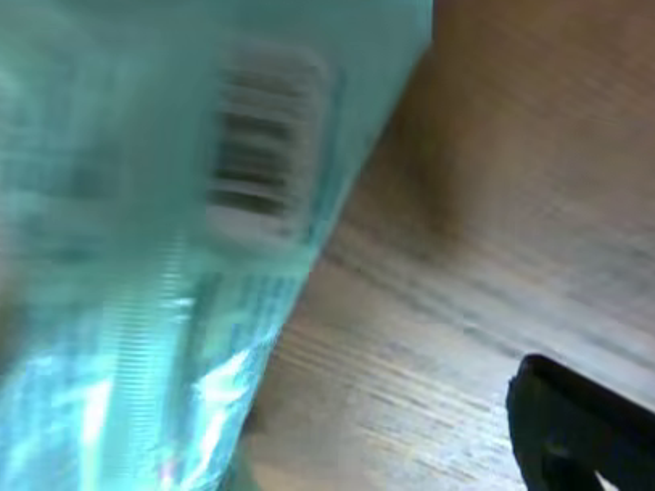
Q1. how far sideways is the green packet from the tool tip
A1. Left: 1.4 centimetres

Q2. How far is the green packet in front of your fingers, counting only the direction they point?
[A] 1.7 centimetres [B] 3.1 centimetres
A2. [B]

